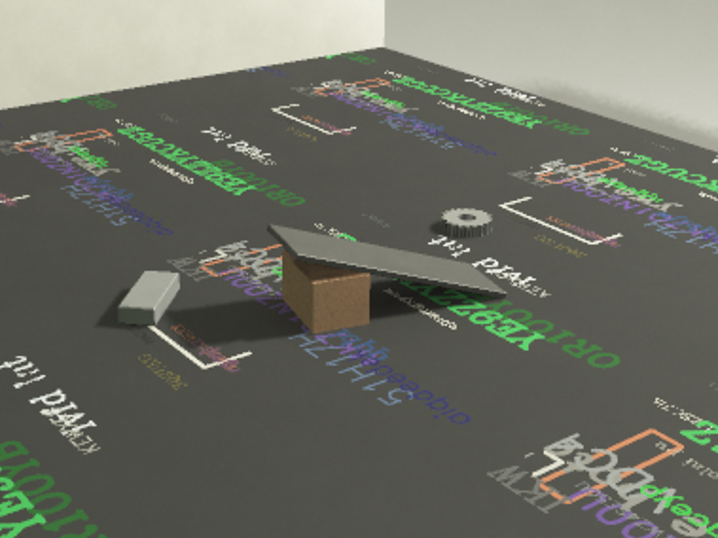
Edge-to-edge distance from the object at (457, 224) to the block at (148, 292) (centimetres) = 21.4
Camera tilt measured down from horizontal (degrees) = 24
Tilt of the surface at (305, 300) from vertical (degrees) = 0
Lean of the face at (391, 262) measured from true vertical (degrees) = 72
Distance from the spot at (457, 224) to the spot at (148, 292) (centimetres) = 24.8
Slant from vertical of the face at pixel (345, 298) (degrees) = 0
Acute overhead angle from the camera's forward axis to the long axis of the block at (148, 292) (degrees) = 7
